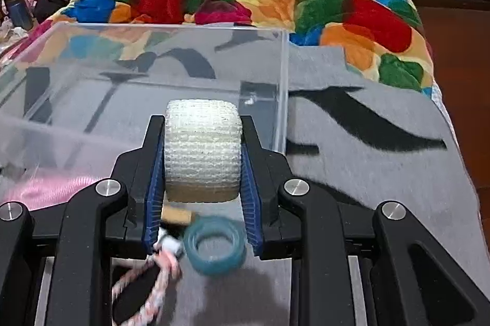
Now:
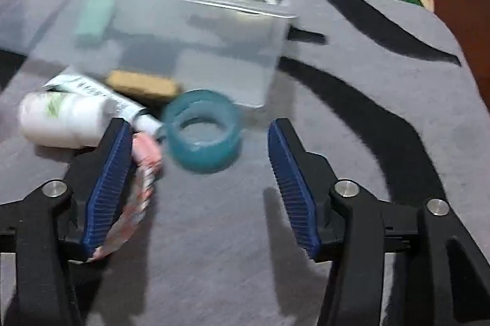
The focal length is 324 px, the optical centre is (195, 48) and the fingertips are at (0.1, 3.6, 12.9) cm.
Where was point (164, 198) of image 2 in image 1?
[186, 296]
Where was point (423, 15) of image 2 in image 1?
[412, 100]
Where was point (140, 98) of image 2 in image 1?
[163, 225]
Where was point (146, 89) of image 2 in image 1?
[168, 218]
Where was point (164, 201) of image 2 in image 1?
[185, 298]
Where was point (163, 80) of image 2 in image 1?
[181, 210]
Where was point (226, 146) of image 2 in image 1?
[234, 257]
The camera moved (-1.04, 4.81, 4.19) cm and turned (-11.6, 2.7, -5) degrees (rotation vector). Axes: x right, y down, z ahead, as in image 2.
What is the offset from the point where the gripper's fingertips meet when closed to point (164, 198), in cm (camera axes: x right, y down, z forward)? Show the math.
Same point in image 1: (186, 296)
Lens distortion: too large to triangulate
Depth by eye ≈ 14.3 cm
Right of the camera ≈ -1.5 cm
Down from the camera ≈ 7.2 cm
Offset = (right, down, depth) - fingertips = (-1.5, 7.2, 14.3) - (0.1, 3.6, 12.9) = (-1.6, 3.6, 1.4) cm
Between the fingers? no
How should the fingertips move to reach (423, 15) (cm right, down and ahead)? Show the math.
Same point in image 1: (412, 100)
Lens distortion: too large to triangulate
Depth by eye ≈ 25.7 cm
Right of the camera ≈ 22.3 cm
Down from the camera ≈ -3.2 cm
Offset = (right, down, depth) - fingertips = (22.3, -3.2, 25.7) - (0.1, 3.6, 12.9) = (22.2, -6.8, 12.8) cm
Between the fingers? no
